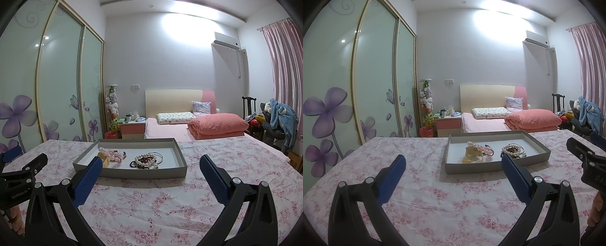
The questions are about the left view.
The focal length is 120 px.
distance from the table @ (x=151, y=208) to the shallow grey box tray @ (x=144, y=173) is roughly 9.6cm
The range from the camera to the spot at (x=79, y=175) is 6.9cm.
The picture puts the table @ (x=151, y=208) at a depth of 18.4cm.
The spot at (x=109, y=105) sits 209.5cm from the camera.
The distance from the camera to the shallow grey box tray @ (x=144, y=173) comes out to 26.8cm.
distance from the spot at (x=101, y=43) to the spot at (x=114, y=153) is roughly 252.7cm
